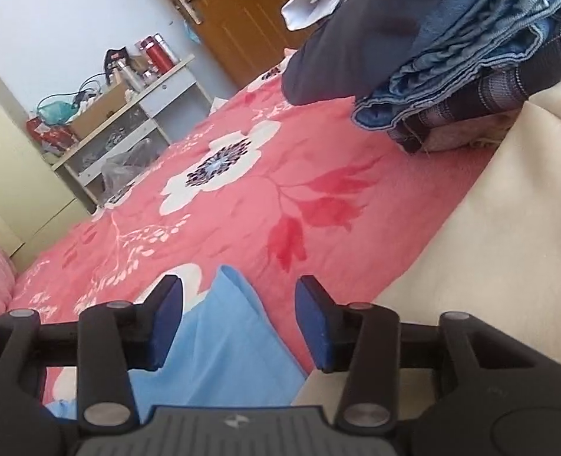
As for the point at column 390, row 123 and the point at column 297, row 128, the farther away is the point at column 297, row 128.
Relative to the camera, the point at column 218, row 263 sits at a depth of 39.4 centimetres.
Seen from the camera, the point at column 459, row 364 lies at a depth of 7.6 centimetres.
